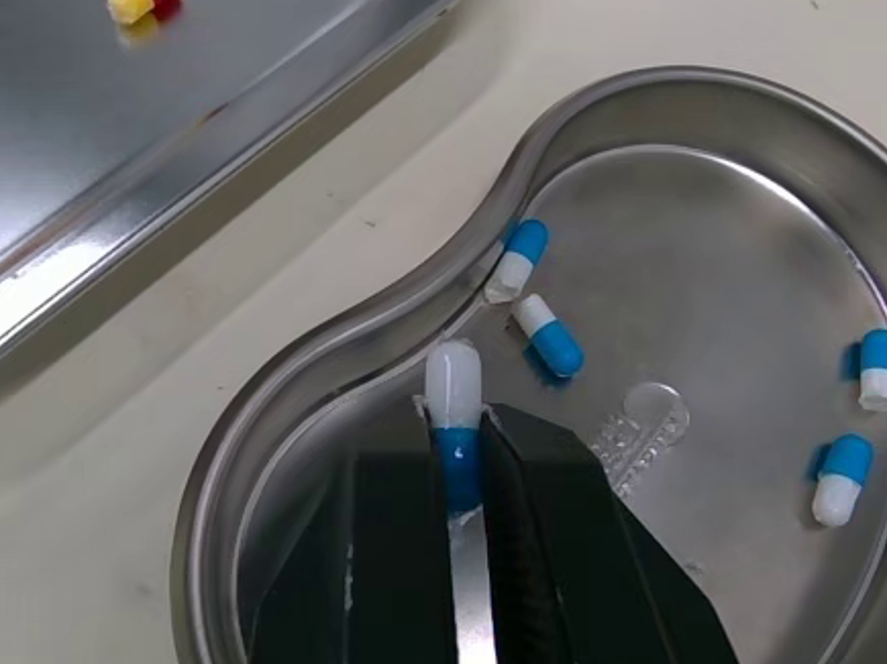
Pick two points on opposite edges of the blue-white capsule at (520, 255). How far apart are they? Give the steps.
Real span ≈ 2.0 cm
Endpoints: (497, 301), (538, 221)
Span in the image = √((538 − 497)² + (301 − 221)²) = 90 px
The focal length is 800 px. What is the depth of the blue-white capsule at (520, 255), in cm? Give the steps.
Distance from the camera = focal length × real span ÷ span in the image = 800 × 2.0 ÷ 90 = 17.8 cm
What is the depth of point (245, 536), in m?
0.15
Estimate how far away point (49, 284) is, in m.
0.14
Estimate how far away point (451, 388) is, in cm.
10.7
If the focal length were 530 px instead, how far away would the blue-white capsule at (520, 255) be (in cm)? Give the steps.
Distance from the camera = focal length × real span ÷ span in the image = 530 × 2.0 ÷ 90 = 11.8 cm
